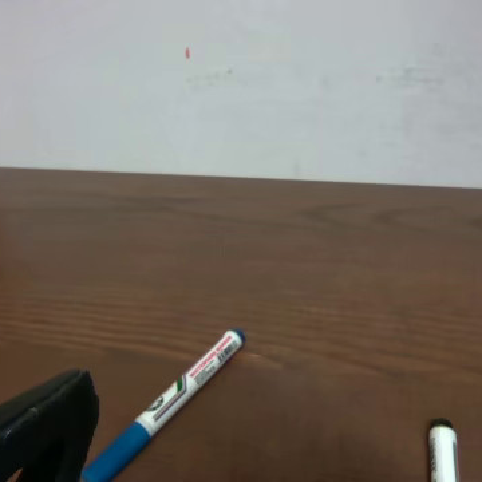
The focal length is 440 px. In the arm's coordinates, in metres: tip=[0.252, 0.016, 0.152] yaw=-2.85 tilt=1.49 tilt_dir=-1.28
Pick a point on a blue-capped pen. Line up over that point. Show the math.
Blue-capped pen: at (169, 400)
Spot straight below the gripper: below the image
Gap right in the image ≈ -0.079 m
Gap up in the image ≈ 0.123 m
Image right, in the arm's axes = (cos(yaw), sin(yaw)) = (cos(-2.85), sin(-2.85)) = (-0.958, -0.287)
Image up, in the arm's axes = (-sin(yaw), cos(yaw)) = (0.287, -0.958)
Move = gap right × image right + gap up × image up = -0.079 × (-0.958, -0.287) + 0.123 × (0.287, -0.958) = (0.111, -0.095) m
Target = tip + move = (0.252, 0.016) + (0.111, -0.095) = (0.363, -0.079) m
Length of the move = √(0.111² + (-0.095)²) = 0.146 m
Lined up already (within 0.02 m)? 0.146 ≥ 0.02, so no
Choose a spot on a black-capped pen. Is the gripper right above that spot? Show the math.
Black-capped pen: at (439, 453)
Spot straight below the gripper: below the image
Gap right in the image ≈ 0.085 m
Gap up in the image ≈ 0.086 m
Image right, in the arm's axes = (cos(yaw), sin(yaw)) = (cos(-2.85), sin(-2.85)) = (-0.958, -0.287)
Image up, in the arm's axes = (-sin(yaw), cos(yaw)) = (0.287, -0.958)
Move = gap right × image right + gap up × image up = 0.085 × (-0.958, -0.287) + 0.086 × (0.287, -0.958) = (-0.057, -0.107) m
Target = tip + move = (0.252, 0.016) + (-0.057, -0.107) = (0.195, -0.091) m
Length of the move = √((-0.057)² + (-0.107)²) = 0.121 m
Lined up (within 0.02 m)? 0.121 ≥ 0.02, so no
